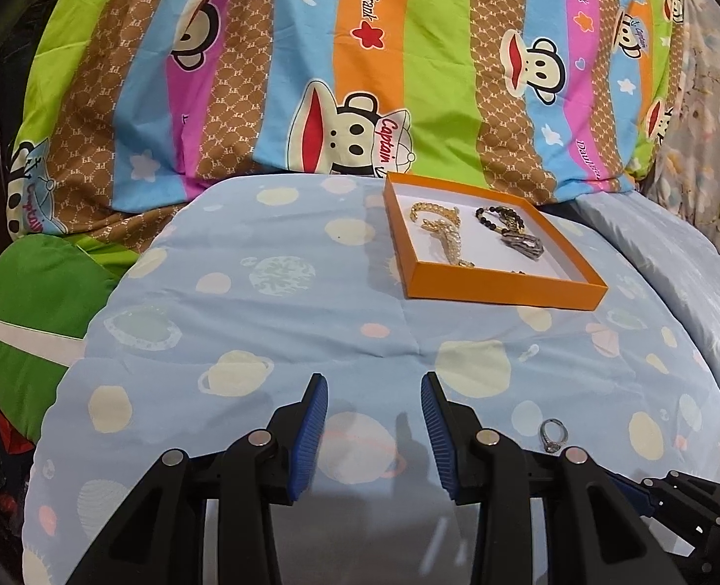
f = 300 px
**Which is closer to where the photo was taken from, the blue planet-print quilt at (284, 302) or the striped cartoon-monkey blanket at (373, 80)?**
The blue planet-print quilt

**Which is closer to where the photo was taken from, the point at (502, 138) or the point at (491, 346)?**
The point at (491, 346)

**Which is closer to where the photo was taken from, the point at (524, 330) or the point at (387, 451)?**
The point at (387, 451)

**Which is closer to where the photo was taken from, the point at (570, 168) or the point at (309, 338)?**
The point at (309, 338)

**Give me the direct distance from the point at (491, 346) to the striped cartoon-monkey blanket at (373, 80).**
Roughly 47.8 cm

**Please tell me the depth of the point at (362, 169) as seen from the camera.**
Roughly 45.7 cm

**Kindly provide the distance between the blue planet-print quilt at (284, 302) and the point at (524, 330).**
Roughly 18.3 cm

